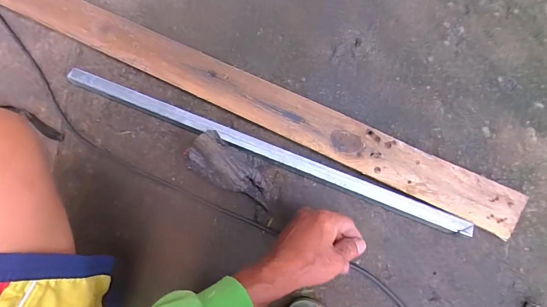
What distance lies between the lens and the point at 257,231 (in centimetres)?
47.3

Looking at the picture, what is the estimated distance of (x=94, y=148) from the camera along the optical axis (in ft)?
1.66

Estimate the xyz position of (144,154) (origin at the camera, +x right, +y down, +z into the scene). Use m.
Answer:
(-0.195, 0.002, 0.500)

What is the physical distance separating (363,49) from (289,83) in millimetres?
116

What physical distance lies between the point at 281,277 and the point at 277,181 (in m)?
0.17

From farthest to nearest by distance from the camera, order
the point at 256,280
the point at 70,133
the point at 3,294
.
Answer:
the point at 70,133
the point at 256,280
the point at 3,294

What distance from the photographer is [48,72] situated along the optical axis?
0.53 metres

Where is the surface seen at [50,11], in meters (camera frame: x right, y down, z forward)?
(-0.344, -0.219, 0.510)

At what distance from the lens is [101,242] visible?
1.632 ft

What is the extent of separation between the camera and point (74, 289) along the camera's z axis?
28.6 cm

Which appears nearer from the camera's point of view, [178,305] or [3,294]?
[3,294]

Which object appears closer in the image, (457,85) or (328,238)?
(328,238)

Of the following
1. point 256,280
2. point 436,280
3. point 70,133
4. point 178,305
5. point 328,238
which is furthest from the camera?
point 70,133

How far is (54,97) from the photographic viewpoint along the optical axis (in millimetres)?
520

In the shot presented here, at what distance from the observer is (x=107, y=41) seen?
499mm

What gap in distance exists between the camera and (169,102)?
1.641 ft

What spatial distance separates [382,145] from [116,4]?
460mm

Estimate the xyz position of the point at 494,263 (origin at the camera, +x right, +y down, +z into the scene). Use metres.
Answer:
(0.293, 0.146, 0.439)

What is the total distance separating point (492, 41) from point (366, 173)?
25.3 centimetres

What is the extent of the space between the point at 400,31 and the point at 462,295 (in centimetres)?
37.1

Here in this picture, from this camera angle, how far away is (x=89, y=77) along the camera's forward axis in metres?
0.49

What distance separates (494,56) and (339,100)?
0.719 feet

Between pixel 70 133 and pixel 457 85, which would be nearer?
pixel 457 85
